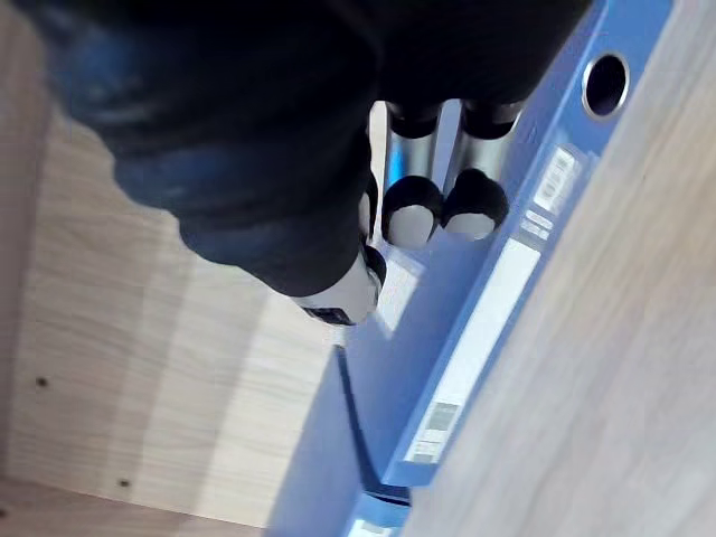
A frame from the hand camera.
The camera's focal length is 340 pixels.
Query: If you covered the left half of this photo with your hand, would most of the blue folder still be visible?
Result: Yes
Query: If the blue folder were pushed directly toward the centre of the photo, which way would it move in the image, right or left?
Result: Left
